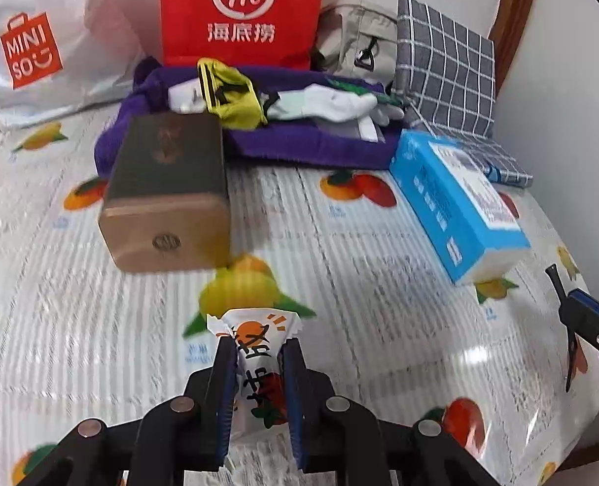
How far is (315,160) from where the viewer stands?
0.944 ft

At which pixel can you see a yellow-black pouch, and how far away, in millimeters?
(231, 93), 302 millimeters

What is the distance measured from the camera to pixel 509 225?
23.5cm

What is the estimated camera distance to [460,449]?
0.054 m

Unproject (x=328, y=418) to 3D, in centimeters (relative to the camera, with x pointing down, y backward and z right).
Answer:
(4.5, -6.9, 0.9)

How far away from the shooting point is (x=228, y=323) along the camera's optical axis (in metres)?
0.125

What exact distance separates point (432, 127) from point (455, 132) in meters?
0.070

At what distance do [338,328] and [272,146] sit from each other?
170 mm

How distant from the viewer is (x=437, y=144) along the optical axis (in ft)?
0.955

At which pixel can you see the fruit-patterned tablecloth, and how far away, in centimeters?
(41, 322), 14.7 centimeters

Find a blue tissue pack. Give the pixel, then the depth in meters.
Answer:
(455, 204), 0.237 meters

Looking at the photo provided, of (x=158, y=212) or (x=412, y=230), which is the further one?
(x=412, y=230)

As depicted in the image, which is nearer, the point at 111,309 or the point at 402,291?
the point at 111,309

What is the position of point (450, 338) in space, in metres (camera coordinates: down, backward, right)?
(0.072, -0.212, 0.123)

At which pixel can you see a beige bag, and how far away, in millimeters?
(362,41), 417 millimeters

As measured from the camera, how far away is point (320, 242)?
246 millimetres

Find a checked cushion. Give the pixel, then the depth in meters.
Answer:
(445, 56), 0.391 meters

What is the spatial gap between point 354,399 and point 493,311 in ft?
0.555

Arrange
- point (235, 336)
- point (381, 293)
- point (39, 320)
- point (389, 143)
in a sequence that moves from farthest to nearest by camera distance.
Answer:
point (389, 143) > point (381, 293) > point (39, 320) > point (235, 336)

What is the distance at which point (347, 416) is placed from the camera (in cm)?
6.8

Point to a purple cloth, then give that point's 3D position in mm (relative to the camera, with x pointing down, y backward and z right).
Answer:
[288,145], at (-92, -273, -9)

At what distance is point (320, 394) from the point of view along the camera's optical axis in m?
0.080

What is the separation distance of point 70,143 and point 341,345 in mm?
363
